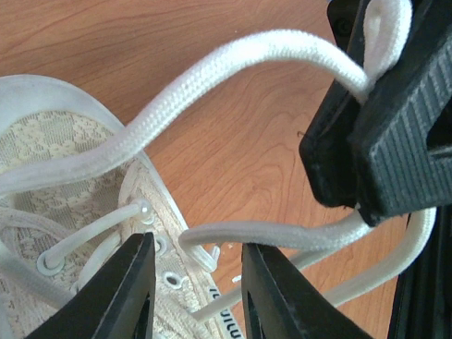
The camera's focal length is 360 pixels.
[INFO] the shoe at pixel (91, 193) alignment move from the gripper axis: 5.0 centimetres to the left, then 2.7 centimetres down
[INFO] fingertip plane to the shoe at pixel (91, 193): 6.6 centimetres
